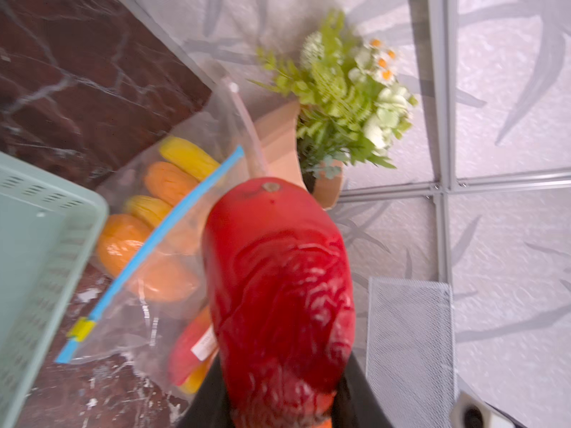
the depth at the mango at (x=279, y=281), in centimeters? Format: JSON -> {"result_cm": 6.0}
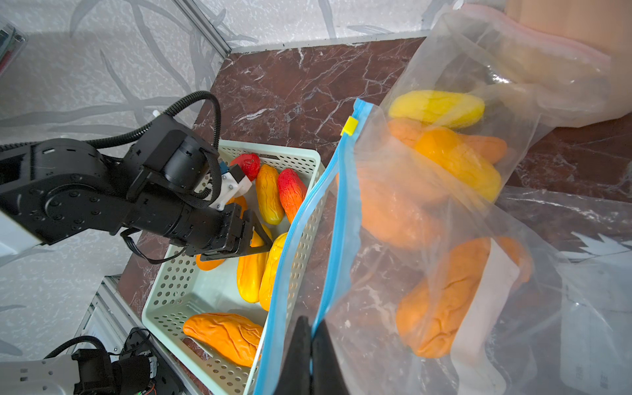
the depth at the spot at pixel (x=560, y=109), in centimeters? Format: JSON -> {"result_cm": 25.4}
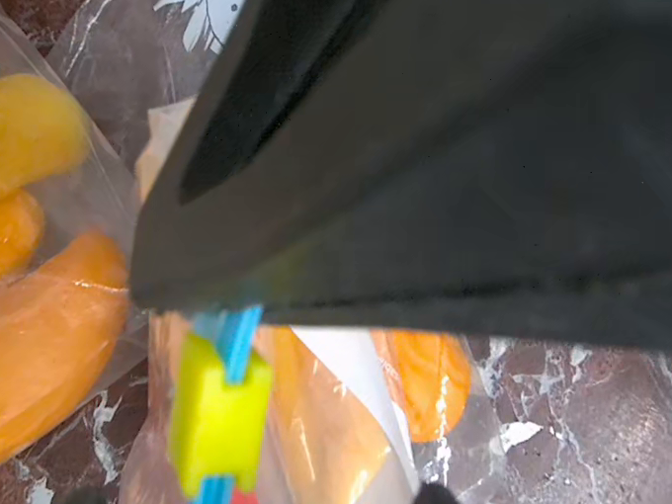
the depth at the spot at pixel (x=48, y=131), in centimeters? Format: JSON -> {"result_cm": 31.7}
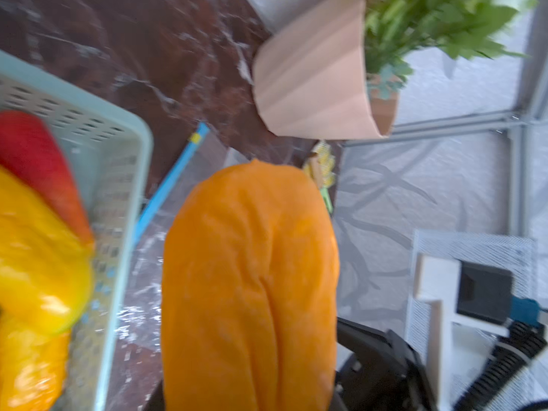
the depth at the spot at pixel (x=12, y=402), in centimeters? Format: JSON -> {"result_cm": 15.5}
